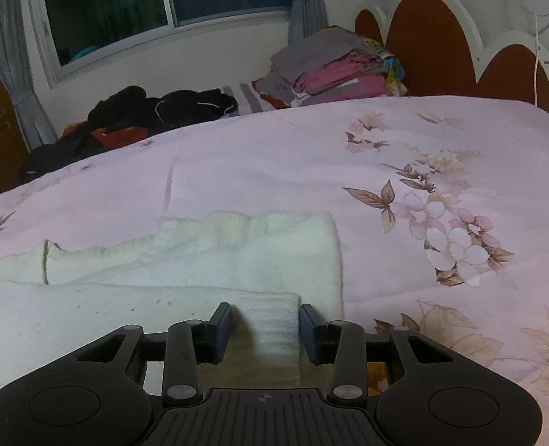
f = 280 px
the white knitted garment at (197, 261) depth value (meters): 0.197
distance camera to pixel (403, 333) (meters): 0.082
the pink floral bedspread at (398, 140) observed depth (meters): 0.322
lens-to-pixel (193, 266) distance (meters): 0.194
